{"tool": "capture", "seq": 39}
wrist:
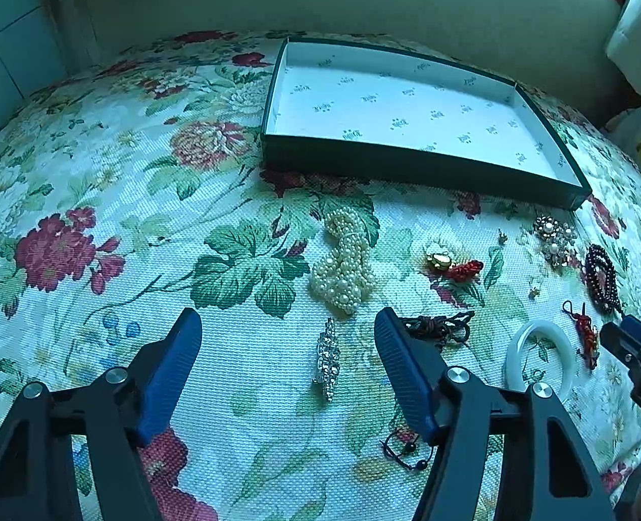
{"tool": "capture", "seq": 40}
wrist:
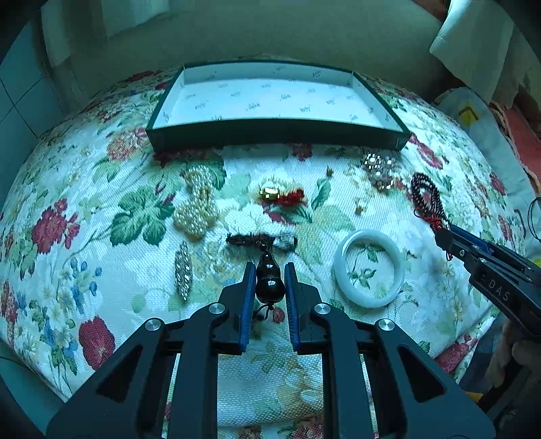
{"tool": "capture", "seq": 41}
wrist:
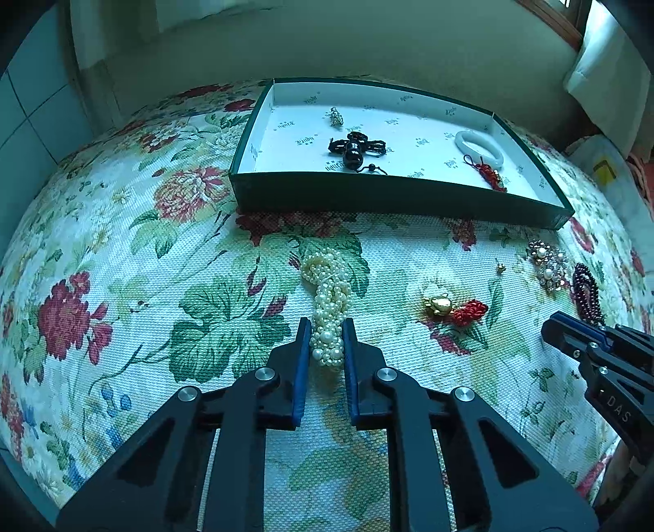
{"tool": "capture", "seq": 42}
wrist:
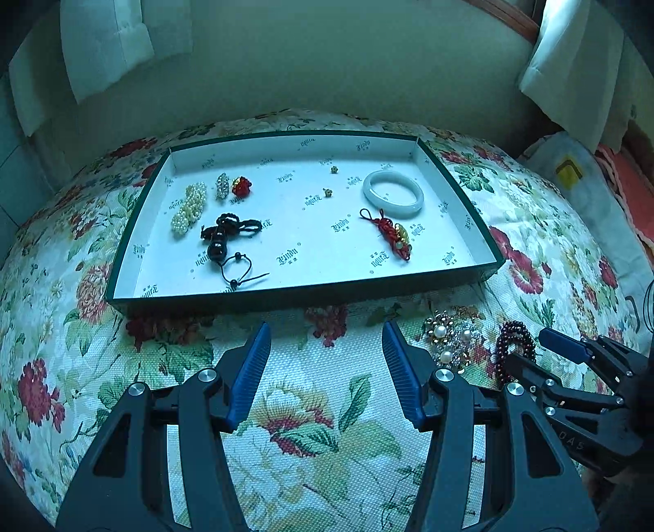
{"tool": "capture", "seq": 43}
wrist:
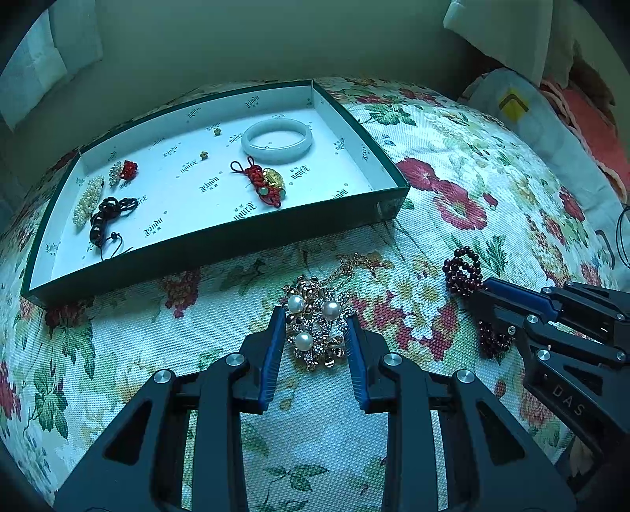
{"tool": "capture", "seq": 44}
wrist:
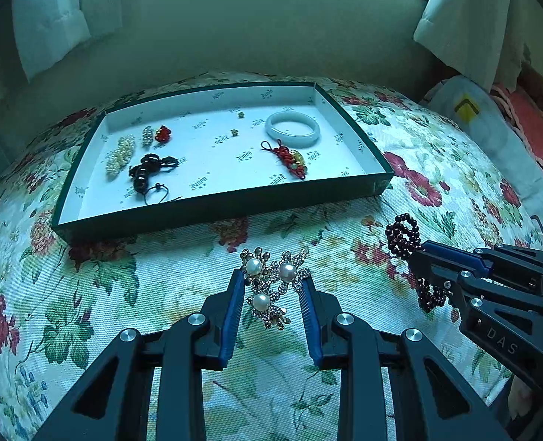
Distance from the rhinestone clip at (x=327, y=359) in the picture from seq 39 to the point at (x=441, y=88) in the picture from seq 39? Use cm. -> Approximately 36.1 centimeters.
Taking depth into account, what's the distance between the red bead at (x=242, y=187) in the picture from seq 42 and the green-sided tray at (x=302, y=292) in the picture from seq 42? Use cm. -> Approximately 14.4 centimeters.
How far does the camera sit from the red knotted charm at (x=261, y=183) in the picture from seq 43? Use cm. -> Approximately 17.3 centimeters.
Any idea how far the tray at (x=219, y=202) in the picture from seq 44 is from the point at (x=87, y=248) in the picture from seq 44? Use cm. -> Approximately 13.9 centimeters.
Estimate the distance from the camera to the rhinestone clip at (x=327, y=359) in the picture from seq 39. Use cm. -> Approximately 15.5 centimeters.
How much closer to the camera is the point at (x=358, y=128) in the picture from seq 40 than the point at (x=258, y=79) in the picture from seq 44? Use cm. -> 17.2 centimeters.
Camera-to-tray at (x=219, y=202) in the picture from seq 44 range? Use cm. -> Approximately 17.1 centimeters.
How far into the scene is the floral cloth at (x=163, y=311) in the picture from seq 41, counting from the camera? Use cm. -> Approximately 12.8 centimeters.
